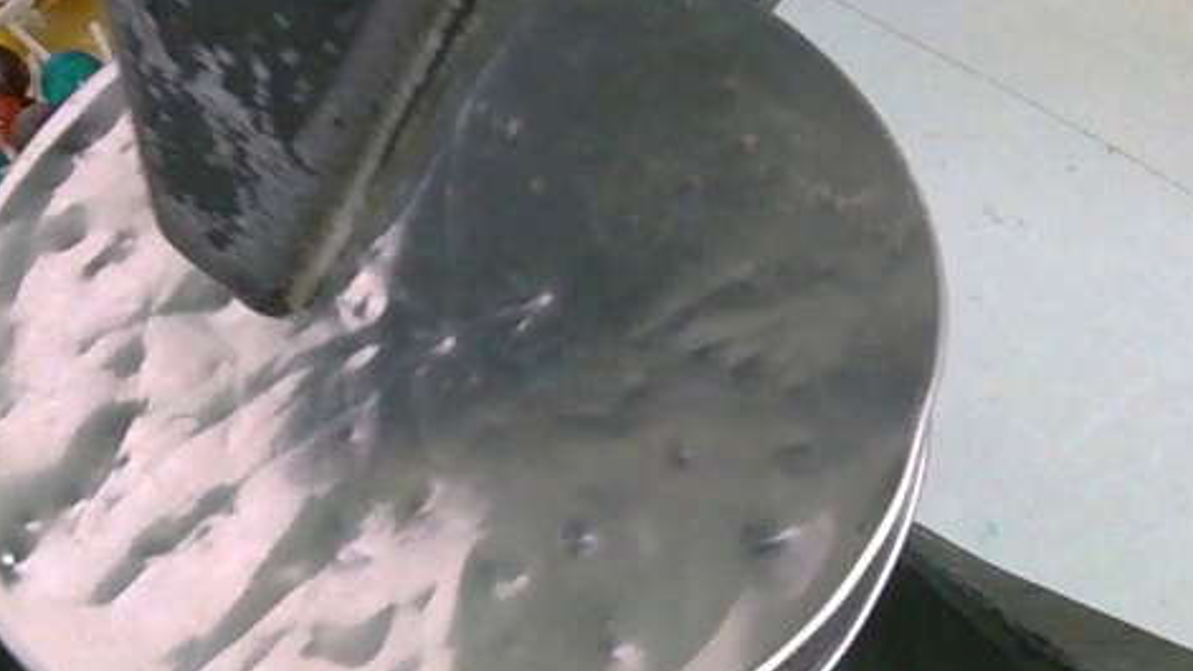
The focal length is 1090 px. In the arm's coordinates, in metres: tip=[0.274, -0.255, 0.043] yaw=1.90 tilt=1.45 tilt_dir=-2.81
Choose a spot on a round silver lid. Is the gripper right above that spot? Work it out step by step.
Round silver lid: pixel (419, 548)
Where the gripper would land: (486, 508)
Gap right in the picture ≈ 0.001 m
Gap up in the picture ≈ -0.034 m
Picture right, in the arm's axes = (cos(yaw), sin(yaw)) = (cos(1.90), sin(1.90)) = (-0.323, 0.946)
Picture up, in the arm's axes = (-sin(yaw), cos(yaw)) = (-0.946, -0.323)
Move = gap right × picture right + gap up × picture up = 0.001 × (-0.323, 0.946) + (-0.034) × (-0.946, -0.323) = (0.032, 0.012) m
Target = tip + move = (0.274, -0.255) + (0.032, 0.012) = (0.306, -0.243) m
Length of the move = √(0.032² + 0.012²) = 0.034 m
Lined up (within 0.02 m)? 0.034 ≥ 0.02, so no
